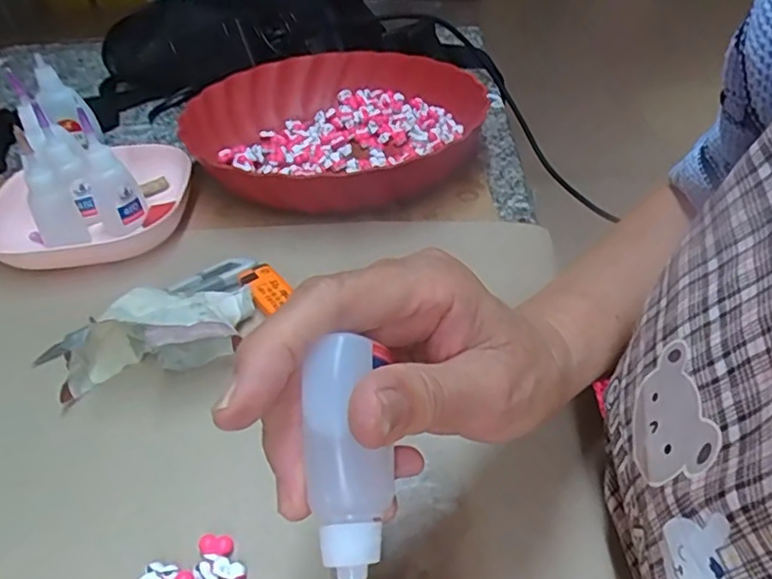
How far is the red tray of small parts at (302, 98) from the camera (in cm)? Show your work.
Endpoints: (178, 138), (485, 120)
Real size: about 25.5 cm
Size in pixels = sqrt((485 - 178)^2 + (138 - 120)^2) = 308 px
Focal length: about 620 px
Depth = focal length * real size / size in pixels = 620 * 25.5 / 308 = 51.3 cm
